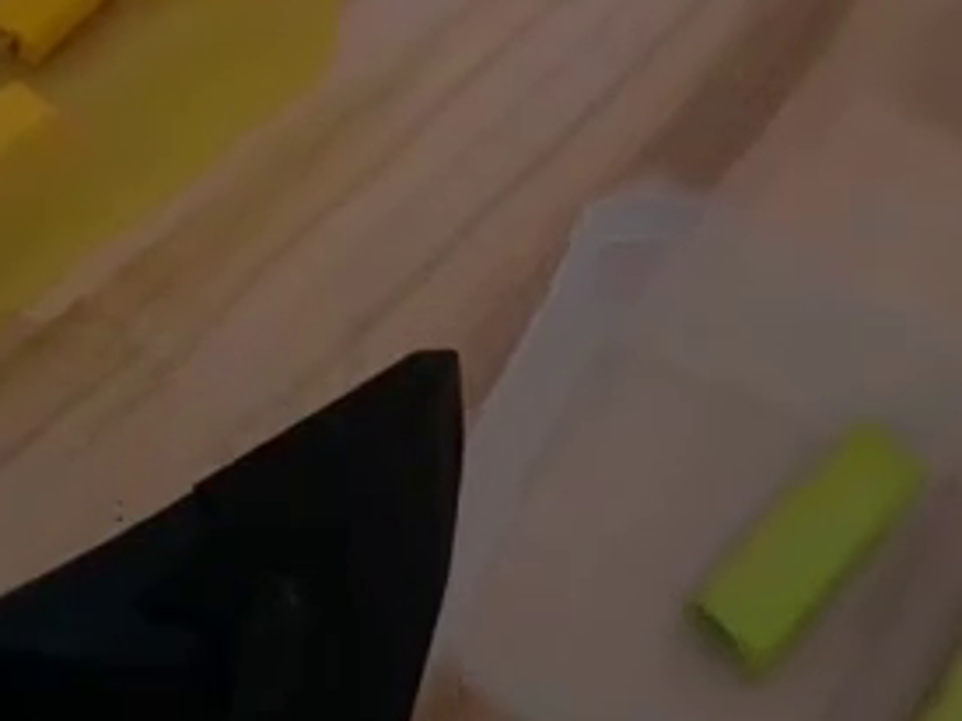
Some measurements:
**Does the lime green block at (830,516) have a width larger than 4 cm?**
No.

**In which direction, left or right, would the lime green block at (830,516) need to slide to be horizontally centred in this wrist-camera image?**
left

